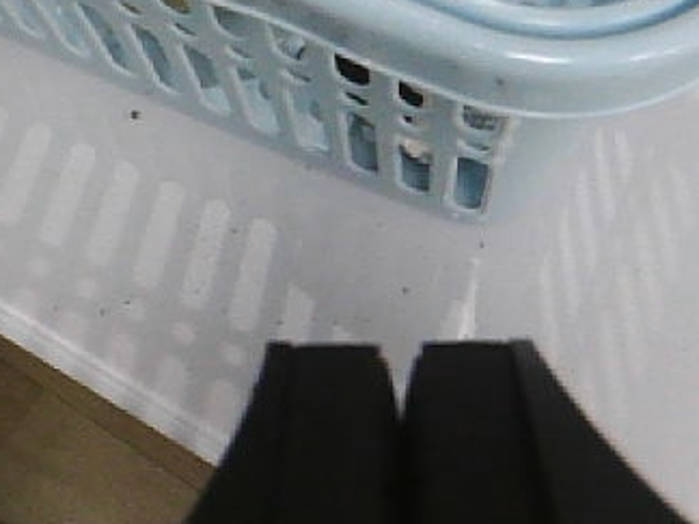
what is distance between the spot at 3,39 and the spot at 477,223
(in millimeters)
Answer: Measured in 3D, the distance from the spot at 3,39 to the spot at 477,223 is 203 mm.
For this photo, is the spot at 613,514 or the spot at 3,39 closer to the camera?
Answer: Of the spot at 613,514 and the spot at 3,39, the camera is closer to the spot at 613,514.
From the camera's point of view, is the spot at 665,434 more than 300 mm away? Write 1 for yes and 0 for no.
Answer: 1
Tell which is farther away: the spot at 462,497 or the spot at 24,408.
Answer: When the spot at 462,497 and the spot at 24,408 are compared by camera distance, the farther is the spot at 24,408.
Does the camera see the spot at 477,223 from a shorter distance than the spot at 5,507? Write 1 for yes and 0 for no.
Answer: 1
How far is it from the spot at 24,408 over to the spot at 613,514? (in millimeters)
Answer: The spot at 24,408 and the spot at 613,514 are 1216 mm apart.
